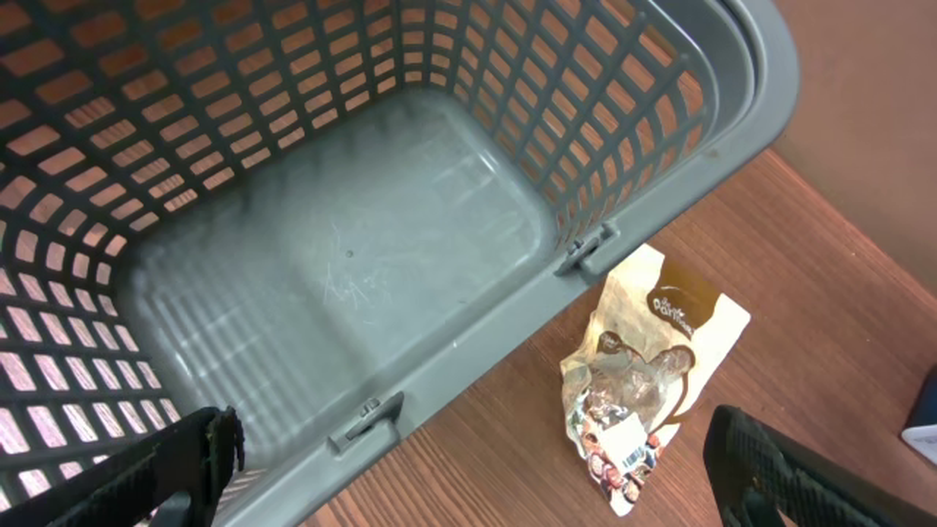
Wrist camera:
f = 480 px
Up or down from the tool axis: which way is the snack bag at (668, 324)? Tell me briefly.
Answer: It's down in the gripper's frame.
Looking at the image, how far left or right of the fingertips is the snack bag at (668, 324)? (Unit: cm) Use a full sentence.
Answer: The horizontal offset in the image from the tool tip to the snack bag at (668, 324) is 18.3 cm to the right.
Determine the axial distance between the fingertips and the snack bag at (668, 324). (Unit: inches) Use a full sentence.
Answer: Projected onto the approach axis, the distance from the fingertips to the snack bag at (668, 324) comes to 11.6 in.
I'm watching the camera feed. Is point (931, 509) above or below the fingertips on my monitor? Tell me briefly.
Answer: Point (931, 509) appears below the fingertips in the image.
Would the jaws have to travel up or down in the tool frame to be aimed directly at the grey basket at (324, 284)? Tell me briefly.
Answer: Go down.
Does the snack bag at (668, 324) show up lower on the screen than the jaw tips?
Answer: No.
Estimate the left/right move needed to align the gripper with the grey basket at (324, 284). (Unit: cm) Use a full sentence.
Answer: Seen from the wrist camera, the grey basket at (324, 284) is offset from the fingertips by 12.9 cm to the left.
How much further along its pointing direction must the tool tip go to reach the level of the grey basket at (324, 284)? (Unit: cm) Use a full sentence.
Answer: Counting only the direction the gripper points, the grey basket at (324, 284) is ahead of the jaw tips by 30.0 cm.
